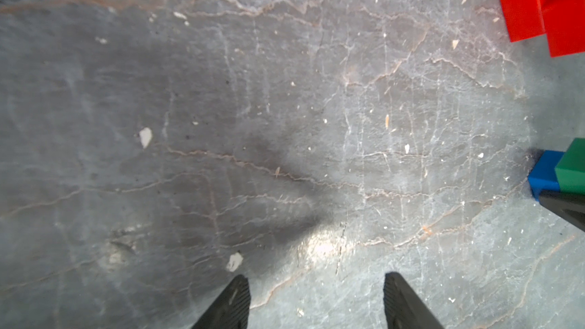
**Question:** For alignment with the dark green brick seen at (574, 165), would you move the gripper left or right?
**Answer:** right

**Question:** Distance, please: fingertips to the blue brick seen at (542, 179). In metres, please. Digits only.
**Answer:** 0.213

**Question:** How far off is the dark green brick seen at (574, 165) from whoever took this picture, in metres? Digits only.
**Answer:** 0.171

